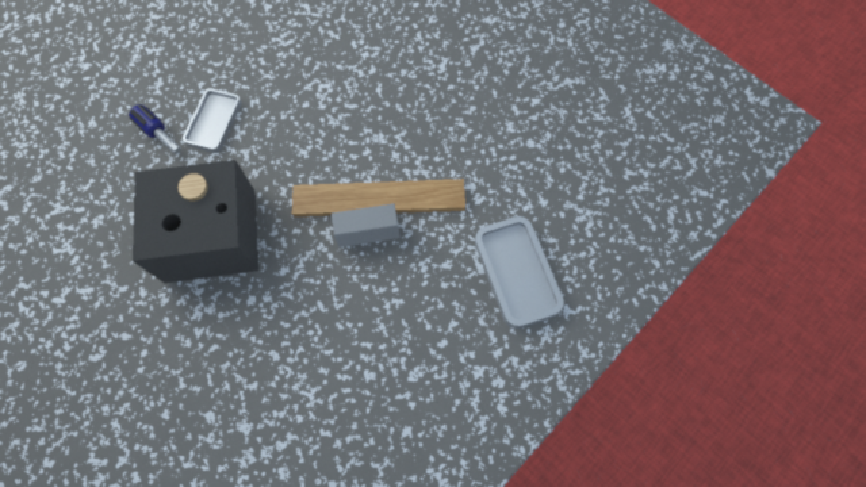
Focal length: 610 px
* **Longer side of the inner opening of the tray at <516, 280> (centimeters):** 10.2
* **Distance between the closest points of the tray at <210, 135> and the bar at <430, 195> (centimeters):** 10.3
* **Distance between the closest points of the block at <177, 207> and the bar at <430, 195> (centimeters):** 4.1
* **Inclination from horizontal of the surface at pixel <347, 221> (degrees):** 0
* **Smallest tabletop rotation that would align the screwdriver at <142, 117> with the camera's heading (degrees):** 47
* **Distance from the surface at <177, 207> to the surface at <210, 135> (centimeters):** 14.3
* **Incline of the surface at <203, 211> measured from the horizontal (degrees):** 0
